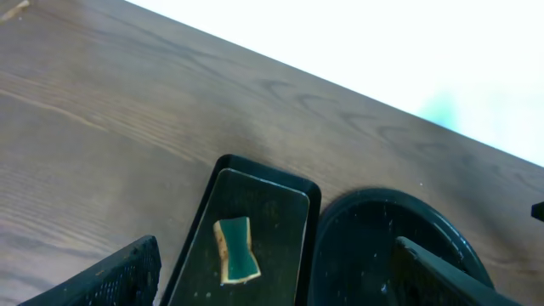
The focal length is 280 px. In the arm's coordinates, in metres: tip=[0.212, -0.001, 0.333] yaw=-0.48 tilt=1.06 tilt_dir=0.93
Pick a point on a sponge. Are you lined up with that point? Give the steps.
Sponge: at (240, 270)
Spot straight below the gripper: below the image
Error right in the image ≈ 0.044 m
Error up in the image ≈ 0.052 m
Image right, in the arm's axes = (cos(yaw), sin(yaw)) = (cos(-0.48), sin(-0.48)) = (0.887, -0.462)
Image up, in the arm's axes = (-sin(yaw), cos(yaw)) = (0.462, 0.887)
Move = error right × image right + error up × image up = 0.044 × (0.887, -0.462) + 0.052 × (0.462, 0.887) = (0.063, 0.026) m
New position = tip + move = (0.212, -0.001) + (0.063, 0.026) = (0.275, 0.025) m
Distance to move = √(0.063² + 0.026²) = 0.068 m
Lined up (within 0.02 m)? 0.068 ≥ 0.02, so no
